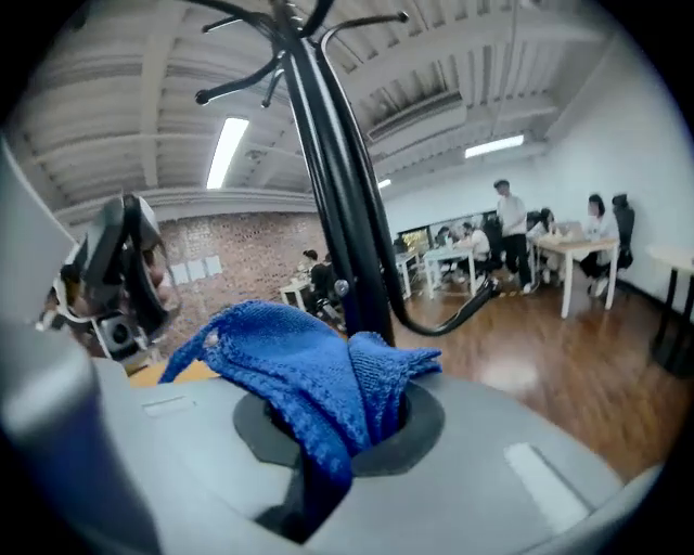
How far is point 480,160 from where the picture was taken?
263.8 cm

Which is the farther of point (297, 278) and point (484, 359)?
point (297, 278)

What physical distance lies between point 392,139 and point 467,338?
2.946 meters

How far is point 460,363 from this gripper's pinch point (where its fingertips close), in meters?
1.733

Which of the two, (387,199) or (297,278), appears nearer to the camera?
(297,278)

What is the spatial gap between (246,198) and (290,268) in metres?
1.674

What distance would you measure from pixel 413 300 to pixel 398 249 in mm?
2131

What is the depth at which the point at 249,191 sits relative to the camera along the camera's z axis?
2.478 metres

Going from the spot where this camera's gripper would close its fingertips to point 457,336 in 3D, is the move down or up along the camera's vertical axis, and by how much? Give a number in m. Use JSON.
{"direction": "down", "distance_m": 0.653}

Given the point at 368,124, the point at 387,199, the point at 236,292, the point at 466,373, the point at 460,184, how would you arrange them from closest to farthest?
1. the point at 466,373
2. the point at 368,124
3. the point at 236,292
4. the point at 460,184
5. the point at 387,199

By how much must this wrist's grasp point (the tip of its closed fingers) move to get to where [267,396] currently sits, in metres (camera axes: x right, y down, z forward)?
(-0.026, -0.002, -0.050)

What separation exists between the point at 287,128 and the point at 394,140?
162.2 centimetres

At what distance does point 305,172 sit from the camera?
10.000 feet

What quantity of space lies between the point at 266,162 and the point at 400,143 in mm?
2249

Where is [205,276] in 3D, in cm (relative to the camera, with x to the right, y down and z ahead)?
(-228.4, 3.8, 223.3)

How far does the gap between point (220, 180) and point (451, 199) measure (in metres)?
4.959

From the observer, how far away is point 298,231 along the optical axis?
383.5cm

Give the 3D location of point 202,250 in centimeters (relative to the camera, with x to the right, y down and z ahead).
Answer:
(-235.7, -39.3, 221.3)

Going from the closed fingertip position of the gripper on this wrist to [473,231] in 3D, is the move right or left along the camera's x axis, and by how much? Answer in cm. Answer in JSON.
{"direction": "right", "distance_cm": 219.6}

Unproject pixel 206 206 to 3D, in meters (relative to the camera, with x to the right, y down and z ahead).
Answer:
(-2.378, -1.177, 2.224)

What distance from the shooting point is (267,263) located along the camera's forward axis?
3.136 meters

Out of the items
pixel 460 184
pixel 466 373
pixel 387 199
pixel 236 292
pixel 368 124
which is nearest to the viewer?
pixel 466 373

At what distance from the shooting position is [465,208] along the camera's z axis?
3622 millimetres

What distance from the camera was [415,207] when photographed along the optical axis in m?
4.320

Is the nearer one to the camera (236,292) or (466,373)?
(466,373)

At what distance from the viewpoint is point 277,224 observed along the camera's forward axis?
3.391 meters

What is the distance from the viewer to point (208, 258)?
2.297 metres
